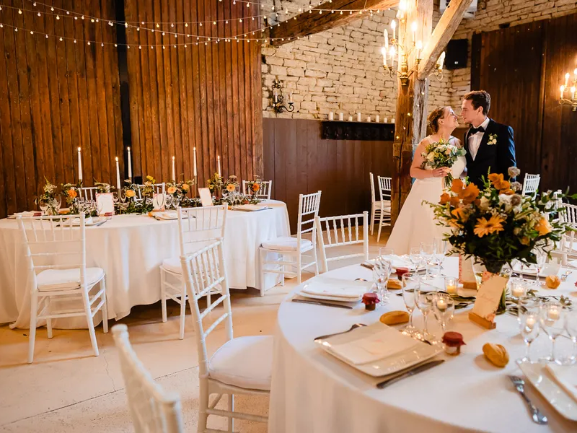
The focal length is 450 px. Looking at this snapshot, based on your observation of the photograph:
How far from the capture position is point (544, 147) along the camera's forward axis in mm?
7401

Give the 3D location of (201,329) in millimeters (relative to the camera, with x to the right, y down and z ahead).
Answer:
(-349, 454, 1812)

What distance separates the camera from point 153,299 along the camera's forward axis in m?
3.75

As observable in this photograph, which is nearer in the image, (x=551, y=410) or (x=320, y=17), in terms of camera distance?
(x=551, y=410)

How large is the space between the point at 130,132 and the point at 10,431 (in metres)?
4.29

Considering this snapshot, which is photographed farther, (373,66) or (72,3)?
(373,66)

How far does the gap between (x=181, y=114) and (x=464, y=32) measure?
579cm

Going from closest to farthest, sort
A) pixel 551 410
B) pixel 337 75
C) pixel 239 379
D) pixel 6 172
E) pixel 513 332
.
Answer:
pixel 551 410 < pixel 513 332 < pixel 239 379 < pixel 6 172 < pixel 337 75

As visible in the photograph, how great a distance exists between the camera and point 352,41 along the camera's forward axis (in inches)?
299

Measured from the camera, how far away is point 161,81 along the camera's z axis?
6.02 m

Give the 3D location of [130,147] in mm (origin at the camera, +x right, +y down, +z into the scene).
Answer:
(-2065, -903, 5927)

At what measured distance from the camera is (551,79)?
7202 mm

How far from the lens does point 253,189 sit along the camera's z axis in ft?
15.8

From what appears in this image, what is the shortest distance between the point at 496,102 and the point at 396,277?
23.5 ft

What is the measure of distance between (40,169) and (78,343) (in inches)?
112

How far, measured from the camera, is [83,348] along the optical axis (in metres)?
3.22

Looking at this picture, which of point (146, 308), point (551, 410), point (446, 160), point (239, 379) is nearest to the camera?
point (551, 410)

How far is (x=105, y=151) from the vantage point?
5726 millimetres

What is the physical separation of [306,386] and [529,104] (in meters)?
7.81

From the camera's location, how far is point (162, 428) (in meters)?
0.84

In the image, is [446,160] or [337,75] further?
[337,75]

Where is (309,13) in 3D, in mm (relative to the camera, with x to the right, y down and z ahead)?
(271, -2671, 5894)

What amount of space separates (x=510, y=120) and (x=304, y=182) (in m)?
3.86
